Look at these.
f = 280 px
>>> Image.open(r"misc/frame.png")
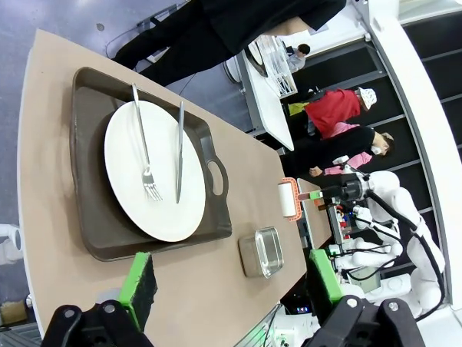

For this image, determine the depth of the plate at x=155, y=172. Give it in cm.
roughly 47.5 cm
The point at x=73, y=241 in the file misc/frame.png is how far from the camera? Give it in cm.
roughly 30.5 cm
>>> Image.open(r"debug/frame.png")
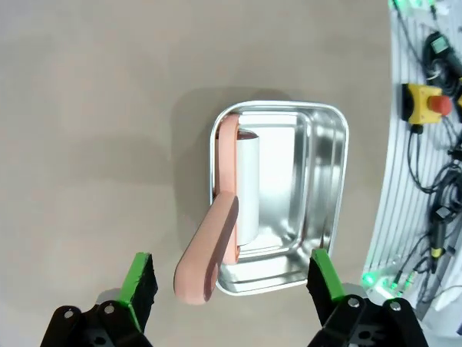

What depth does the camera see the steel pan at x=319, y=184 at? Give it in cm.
roughly 28.7 cm
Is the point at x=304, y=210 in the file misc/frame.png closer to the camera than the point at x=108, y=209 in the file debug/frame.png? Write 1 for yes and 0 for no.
0
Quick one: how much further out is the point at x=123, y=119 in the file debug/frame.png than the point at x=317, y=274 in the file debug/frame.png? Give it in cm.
roughly 12.4 cm
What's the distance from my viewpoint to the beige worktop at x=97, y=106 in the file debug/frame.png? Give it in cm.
roughly 23.3 cm
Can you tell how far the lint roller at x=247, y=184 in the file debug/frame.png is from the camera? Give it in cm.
roughly 23.7 cm
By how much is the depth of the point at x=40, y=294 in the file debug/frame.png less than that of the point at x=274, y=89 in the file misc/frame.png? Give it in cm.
159.1 cm
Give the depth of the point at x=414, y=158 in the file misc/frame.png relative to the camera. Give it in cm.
roughly 369.4 cm
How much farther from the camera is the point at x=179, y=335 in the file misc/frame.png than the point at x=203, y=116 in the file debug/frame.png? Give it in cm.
14.6 cm
